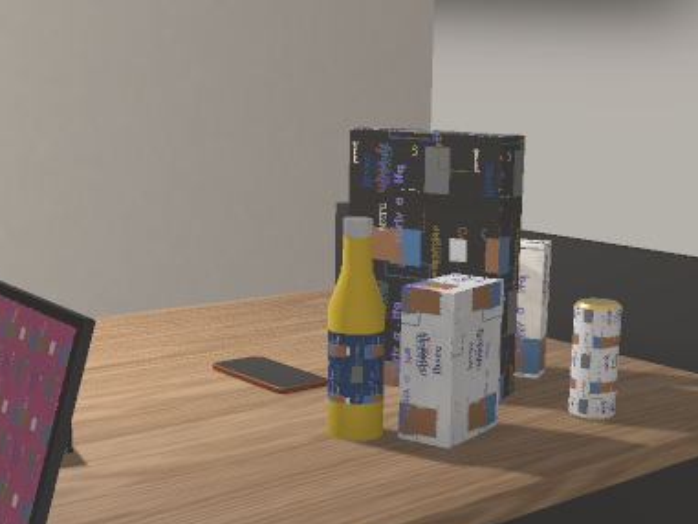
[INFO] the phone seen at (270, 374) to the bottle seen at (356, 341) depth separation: 0.26 m
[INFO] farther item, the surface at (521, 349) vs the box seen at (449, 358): the surface at (521, 349)
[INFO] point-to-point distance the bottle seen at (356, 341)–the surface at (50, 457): 0.48 m
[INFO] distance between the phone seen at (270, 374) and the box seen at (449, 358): 0.35 m
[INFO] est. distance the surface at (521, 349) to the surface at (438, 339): 0.33 m
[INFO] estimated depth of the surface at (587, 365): 1.30 m
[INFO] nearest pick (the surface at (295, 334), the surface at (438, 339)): the surface at (438, 339)
